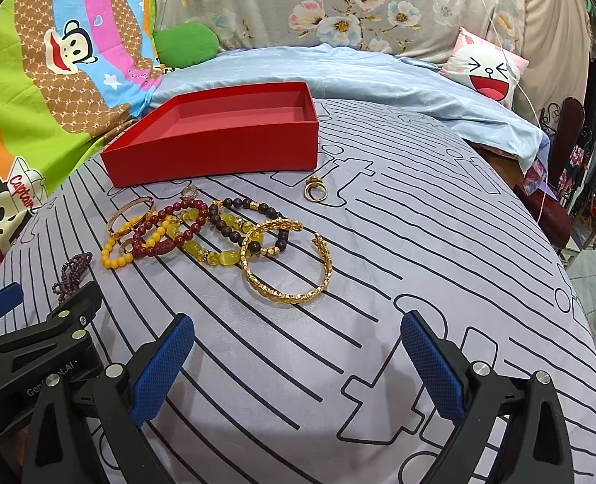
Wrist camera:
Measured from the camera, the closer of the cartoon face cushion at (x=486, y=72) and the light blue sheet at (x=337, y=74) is the light blue sheet.
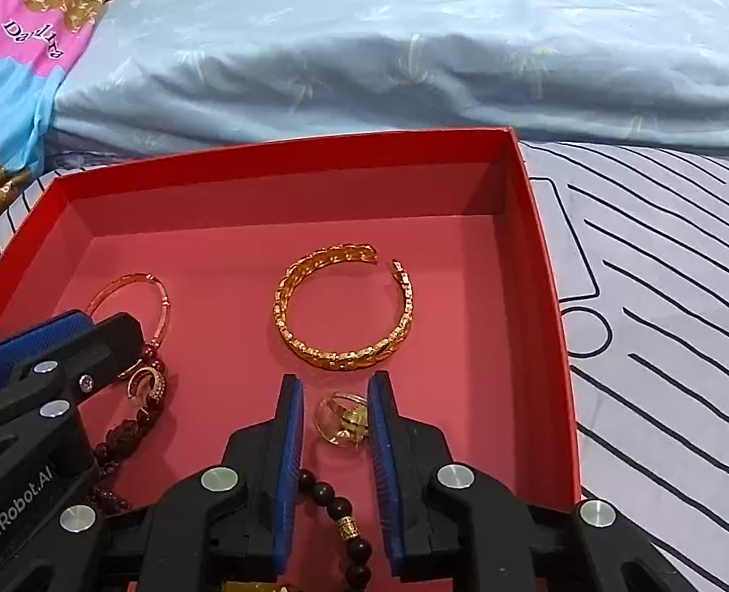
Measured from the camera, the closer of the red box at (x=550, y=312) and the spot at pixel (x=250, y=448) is the spot at pixel (x=250, y=448).
